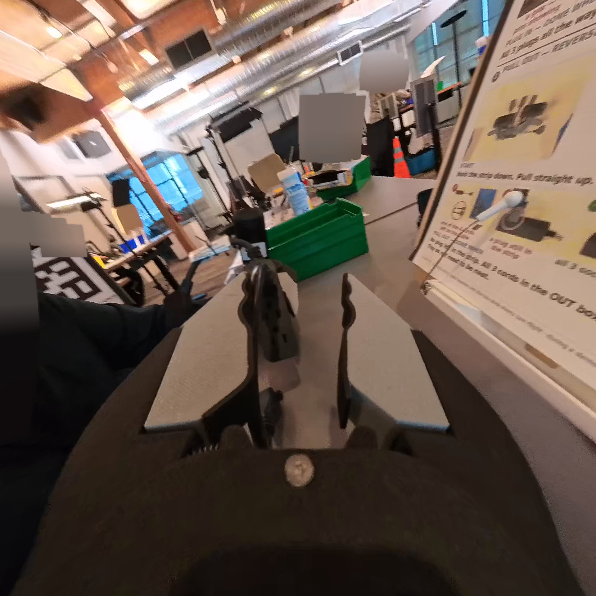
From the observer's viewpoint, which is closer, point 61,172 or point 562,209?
point 562,209

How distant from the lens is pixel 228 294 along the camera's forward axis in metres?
0.112

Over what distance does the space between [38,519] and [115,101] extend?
526.7cm

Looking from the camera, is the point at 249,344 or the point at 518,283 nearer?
the point at 249,344

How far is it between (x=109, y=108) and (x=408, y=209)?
17.566 ft

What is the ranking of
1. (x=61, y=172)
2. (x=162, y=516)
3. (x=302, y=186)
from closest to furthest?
(x=162, y=516), (x=302, y=186), (x=61, y=172)

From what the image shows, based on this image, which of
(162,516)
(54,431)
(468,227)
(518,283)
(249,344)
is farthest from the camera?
(54,431)

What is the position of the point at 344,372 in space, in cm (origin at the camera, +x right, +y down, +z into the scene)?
(1.4, 2.2, 7.5)

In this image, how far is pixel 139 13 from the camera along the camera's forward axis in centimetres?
307.2

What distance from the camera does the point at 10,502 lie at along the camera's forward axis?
0.254 metres

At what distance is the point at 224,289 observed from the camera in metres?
0.115

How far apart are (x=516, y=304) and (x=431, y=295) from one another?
6.4 centimetres

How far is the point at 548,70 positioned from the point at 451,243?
0.119m

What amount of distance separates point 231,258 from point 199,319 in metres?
4.474

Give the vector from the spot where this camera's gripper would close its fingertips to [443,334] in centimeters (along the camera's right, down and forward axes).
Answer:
(17.5, 5.8, 14.7)

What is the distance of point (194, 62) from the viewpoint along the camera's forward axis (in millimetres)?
3346

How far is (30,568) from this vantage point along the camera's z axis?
0.041m

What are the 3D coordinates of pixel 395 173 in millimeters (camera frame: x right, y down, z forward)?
(1309, -1662, 3343)

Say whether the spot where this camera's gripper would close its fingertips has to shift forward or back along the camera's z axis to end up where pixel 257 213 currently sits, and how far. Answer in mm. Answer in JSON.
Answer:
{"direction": "forward", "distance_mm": 205}

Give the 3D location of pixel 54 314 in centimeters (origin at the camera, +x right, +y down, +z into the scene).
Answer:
(-37.8, 2.5, 38.9)

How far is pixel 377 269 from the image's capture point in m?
0.491

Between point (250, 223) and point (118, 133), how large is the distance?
206.03 inches

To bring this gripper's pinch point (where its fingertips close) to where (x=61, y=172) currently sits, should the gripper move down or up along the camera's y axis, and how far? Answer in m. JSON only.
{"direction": "up", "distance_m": 2.046}

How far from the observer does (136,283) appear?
2181 mm

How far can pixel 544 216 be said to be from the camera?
154mm

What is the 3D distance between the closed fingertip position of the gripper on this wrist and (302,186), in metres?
0.944

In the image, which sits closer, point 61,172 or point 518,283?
point 518,283
